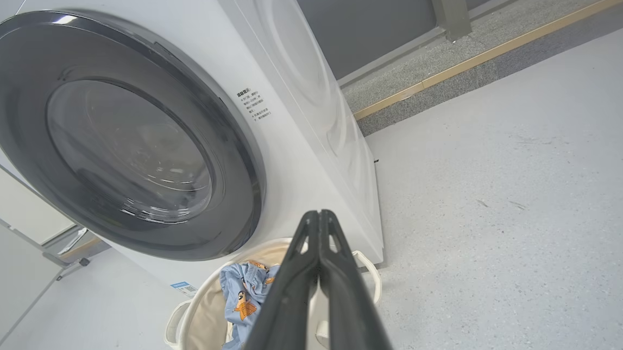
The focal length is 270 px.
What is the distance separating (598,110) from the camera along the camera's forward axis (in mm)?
647

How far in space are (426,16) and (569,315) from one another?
1.175 meters

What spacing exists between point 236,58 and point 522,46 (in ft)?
3.303

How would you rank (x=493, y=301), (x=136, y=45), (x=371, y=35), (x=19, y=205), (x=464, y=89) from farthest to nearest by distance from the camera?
(x=19, y=205), (x=371, y=35), (x=464, y=89), (x=493, y=301), (x=136, y=45)

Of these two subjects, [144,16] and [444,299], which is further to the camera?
[444,299]

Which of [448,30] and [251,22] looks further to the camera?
[448,30]

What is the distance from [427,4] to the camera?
1108 millimetres

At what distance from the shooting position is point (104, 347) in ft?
3.308

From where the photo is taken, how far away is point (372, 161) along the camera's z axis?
88.8 cm

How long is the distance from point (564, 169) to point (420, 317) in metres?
0.480

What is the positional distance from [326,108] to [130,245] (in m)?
0.529

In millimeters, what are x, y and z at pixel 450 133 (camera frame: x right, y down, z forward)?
(455, -137, 868)

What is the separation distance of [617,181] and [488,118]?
39.2 cm

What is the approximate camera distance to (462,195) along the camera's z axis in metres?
0.675

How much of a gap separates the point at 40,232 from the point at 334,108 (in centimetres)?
230.3

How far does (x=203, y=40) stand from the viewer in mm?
353

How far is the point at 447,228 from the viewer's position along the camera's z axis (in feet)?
2.051

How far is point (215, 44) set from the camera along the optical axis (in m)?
0.354

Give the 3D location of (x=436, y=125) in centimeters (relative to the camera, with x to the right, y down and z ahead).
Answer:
(44.1, -17.4, 93.4)

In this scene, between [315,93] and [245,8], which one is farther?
[315,93]

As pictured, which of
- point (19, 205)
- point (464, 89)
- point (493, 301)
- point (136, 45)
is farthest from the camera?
point (19, 205)

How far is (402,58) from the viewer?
1.212m

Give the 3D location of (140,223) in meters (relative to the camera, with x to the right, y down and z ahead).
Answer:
(-0.368, 0.104, 0.581)
